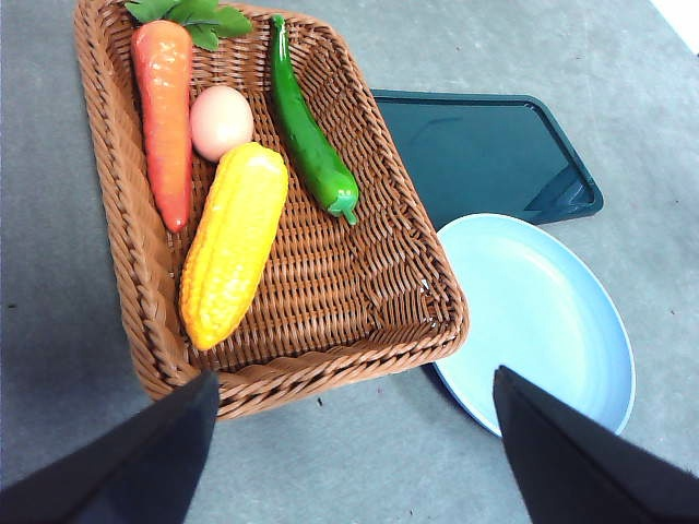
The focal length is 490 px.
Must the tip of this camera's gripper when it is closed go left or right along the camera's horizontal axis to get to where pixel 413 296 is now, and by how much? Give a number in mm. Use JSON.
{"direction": "right", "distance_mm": 37}

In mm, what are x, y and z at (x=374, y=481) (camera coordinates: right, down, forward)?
(10, 136, 308)

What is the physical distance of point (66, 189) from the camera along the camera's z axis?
0.32 m

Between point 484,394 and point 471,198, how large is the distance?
0.19m

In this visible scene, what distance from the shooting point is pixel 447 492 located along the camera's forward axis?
323 millimetres

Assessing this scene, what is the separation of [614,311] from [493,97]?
0.906 ft

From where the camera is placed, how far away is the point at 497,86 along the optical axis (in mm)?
592

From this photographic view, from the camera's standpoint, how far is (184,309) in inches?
10.62

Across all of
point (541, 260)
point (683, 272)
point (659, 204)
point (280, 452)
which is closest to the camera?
point (280, 452)

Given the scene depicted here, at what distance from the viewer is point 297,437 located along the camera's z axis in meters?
0.30

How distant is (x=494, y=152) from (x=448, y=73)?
11.5 cm

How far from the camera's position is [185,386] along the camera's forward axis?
0.11 metres

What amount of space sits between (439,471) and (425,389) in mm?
54

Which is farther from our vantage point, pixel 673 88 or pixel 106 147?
pixel 673 88

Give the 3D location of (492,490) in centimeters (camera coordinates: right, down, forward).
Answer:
(9.0, 15.4, 33.6)

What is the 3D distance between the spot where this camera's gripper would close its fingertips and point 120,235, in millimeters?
184

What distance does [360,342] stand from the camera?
1.100 feet

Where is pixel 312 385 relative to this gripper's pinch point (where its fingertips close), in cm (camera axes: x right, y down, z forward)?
(-2.4, 3.4, 13.1)

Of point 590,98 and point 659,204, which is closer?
point 659,204

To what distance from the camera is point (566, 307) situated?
44.8 cm

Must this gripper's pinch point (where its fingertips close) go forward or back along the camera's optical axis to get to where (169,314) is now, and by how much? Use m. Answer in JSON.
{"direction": "forward", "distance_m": 0.148}

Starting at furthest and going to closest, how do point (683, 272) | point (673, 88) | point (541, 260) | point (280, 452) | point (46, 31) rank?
1. point (673, 88)
2. point (683, 272)
3. point (541, 260)
4. point (46, 31)
5. point (280, 452)

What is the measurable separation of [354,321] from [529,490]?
0.25 meters

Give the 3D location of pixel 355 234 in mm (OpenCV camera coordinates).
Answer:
(-2, -21, 370)

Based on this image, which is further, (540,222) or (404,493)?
(540,222)

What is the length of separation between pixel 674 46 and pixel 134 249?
102.1 cm

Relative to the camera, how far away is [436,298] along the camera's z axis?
0.33m
